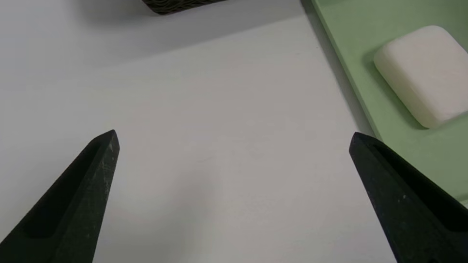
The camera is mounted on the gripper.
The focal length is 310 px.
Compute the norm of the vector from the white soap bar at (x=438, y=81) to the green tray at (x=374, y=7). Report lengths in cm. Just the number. 11.5
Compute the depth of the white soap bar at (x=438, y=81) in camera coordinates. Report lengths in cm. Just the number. 25.7
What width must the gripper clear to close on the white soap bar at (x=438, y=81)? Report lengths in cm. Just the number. 6.6
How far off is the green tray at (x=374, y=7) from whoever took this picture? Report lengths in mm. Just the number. 323
